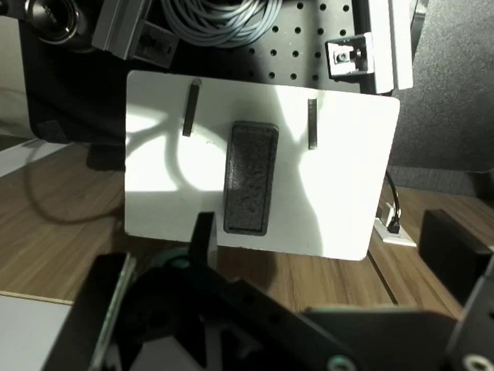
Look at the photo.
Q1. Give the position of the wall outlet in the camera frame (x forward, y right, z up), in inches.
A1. [37.9, 14.3, -5.3]

